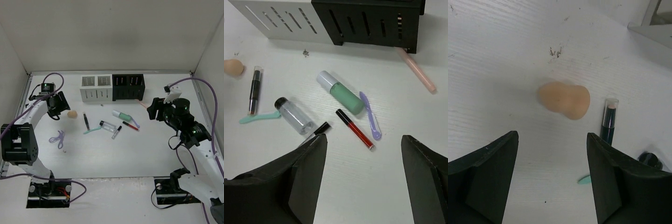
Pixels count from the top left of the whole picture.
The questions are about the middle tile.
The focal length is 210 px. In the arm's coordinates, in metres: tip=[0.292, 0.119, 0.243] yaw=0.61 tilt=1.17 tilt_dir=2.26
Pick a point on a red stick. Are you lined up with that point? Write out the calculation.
Red stick: at (354, 128)
Going straight down, the gripper lands at: (389, 161)
Offset right in the picture ≈ -0.063 m
Offset up in the picture ≈ 0.062 m
Picture right, in the arm's axes = (cos(yaw), sin(yaw)) = (cos(0.61), sin(0.61)) = (0.820, 0.573)
Picture up, in the arm's axes = (-sin(yaw), cos(yaw)) = (-0.573, 0.820)
Move = offset right × picture right + offset up × picture up = -0.063 × (0.820, 0.573) + 0.062 × (-0.573, 0.820) = (-0.087, 0.015) m
Goal = tip + move = (0.292, 0.119) + (-0.087, 0.015) = (0.205, 0.134) m
Distance to move = √((-0.087)² + 0.015²) = 0.088 m
Lined up (within 0.02 m)? 0.088 ≥ 0.02, so no
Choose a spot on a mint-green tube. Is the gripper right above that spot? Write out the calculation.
Mint-green tube: at (341, 93)
Going straight down, the gripper lands at: (389, 161)
Offset right in the picture ≈ -0.086 m
Offset up in the picture ≈ 0.131 m
Picture right, in the arm's axes = (cos(yaw), sin(yaw)) = (cos(0.61), sin(0.61)) = (0.820, 0.573)
Picture up, in the arm's axes = (-sin(yaw), cos(yaw)) = (-0.573, 0.820)
Move = offset right × picture right + offset up × picture up = -0.086 × (0.820, 0.573) + 0.131 × (-0.573, 0.820) = (-0.146, 0.058) m
Goal = tip + move = (0.292, 0.119) + (-0.146, 0.058) = (0.146, 0.177) m
Distance to move = √((-0.146)² + 0.058²) = 0.157 m
Lined up (within 0.02 m)? 0.157 ≥ 0.02, so no
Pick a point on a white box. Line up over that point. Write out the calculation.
White box: at (276, 11)
Going straight down, the gripper lands at: (389, 161)
Offset right in the picture ≈ -0.208 m
Offset up in the picture ≈ 0.288 m
Picture right, in the arm's axes = (cos(yaw), sin(yaw)) = (cos(0.61), sin(0.61)) = (0.820, 0.573)
Picture up, in the arm's axes = (-sin(yaw), cos(yaw)) = (-0.573, 0.820)
Move = offset right × picture right + offset up × picture up = -0.208 × (0.820, 0.573) + 0.288 × (-0.573, 0.820) = (-0.336, 0.117) m
Goal = tip + move = (0.292, 0.119) + (-0.336, 0.117) = (-0.044, 0.236) m
Distance to move = √((-0.336)² + 0.117²) = 0.356 m
Lined up to begin with (within 0.02 m)? 0.356 ≥ 0.02, so no
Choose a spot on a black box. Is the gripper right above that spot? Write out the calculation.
Black box: at (370, 14)
Going straight down, the gripper lands at: (389, 161)
Offset right in the picture ≈ -0.015 m
Offset up in the picture ≈ 0.237 m
Picture right, in the arm's axes = (cos(yaw), sin(yaw)) = (cos(0.61), sin(0.61)) = (0.820, 0.573)
Picture up, in the arm's axes = (-sin(yaw), cos(yaw)) = (-0.573, 0.820)
Move = offset right × picture right + offset up × picture up = -0.015 × (0.820, 0.573) + 0.237 × (-0.573, 0.820) = (-0.148, 0.186) m
Goal = tip + move = (0.292, 0.119) + (-0.148, 0.186) = (0.144, 0.305) m
Distance to move = √((-0.148)² + 0.186²) = 0.238 m
Lined up (within 0.02 m)? 0.238 ≥ 0.02, so no
